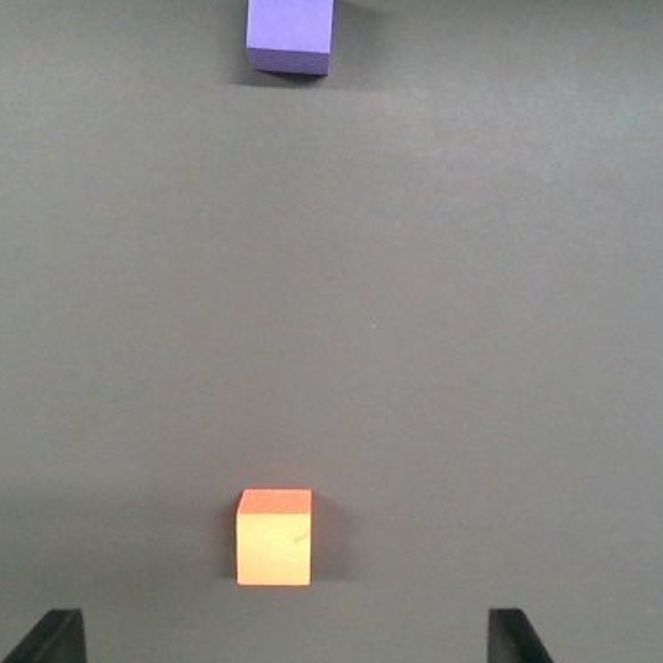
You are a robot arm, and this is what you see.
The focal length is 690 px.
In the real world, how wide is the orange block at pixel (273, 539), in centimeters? Something like 6.2 centimeters.
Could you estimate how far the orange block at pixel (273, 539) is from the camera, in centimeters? 55.7 centimeters.
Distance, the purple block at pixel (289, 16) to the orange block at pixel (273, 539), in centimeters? It's about 39.6 centimeters.
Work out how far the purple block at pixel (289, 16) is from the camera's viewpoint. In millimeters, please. Roughly 489 millimeters.
